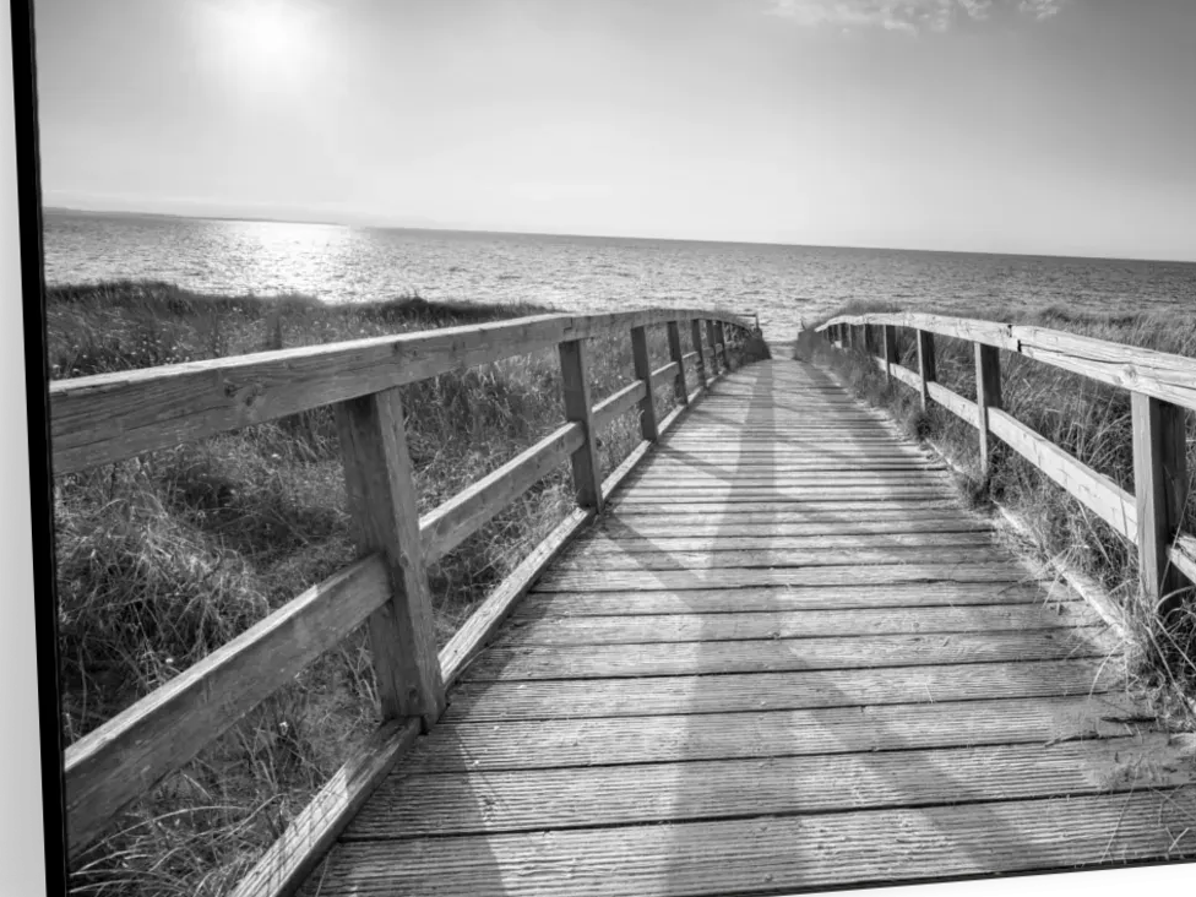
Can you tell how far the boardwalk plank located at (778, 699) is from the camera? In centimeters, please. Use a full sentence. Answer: Measured from the camera, the boardwalk plank located at (778, 699) is 167.7 centimeters away.
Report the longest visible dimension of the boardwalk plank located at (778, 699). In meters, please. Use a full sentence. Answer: At full length, the boardwalk plank located at (778, 699) measures close to 1.450 meters.
